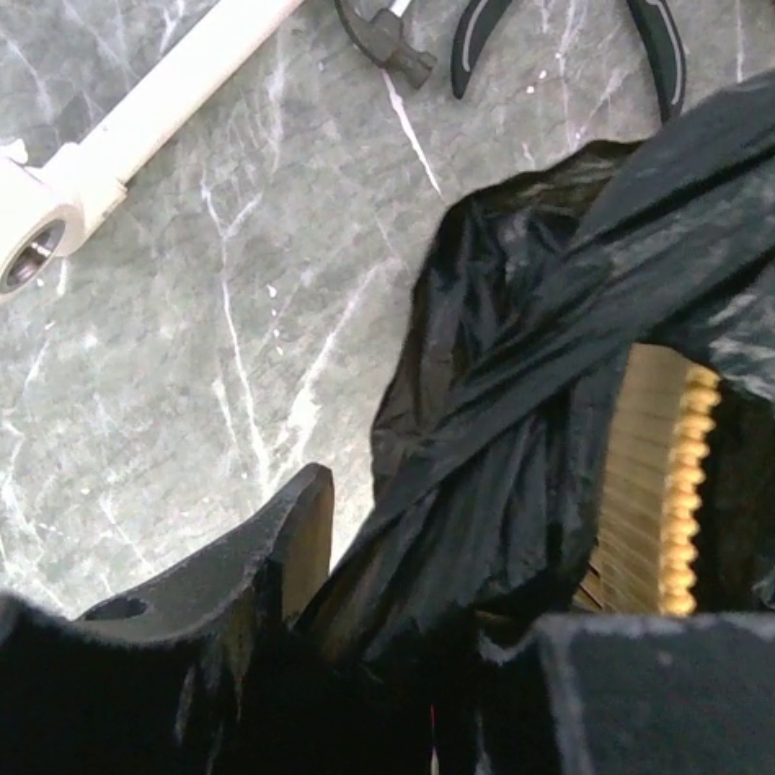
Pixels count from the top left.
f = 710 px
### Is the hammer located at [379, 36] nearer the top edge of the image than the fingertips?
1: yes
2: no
1

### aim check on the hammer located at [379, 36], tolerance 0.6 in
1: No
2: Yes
1

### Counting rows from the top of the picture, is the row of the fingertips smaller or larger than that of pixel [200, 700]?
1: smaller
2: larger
1

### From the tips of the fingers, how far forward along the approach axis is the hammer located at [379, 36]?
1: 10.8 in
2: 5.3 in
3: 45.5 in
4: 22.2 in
1

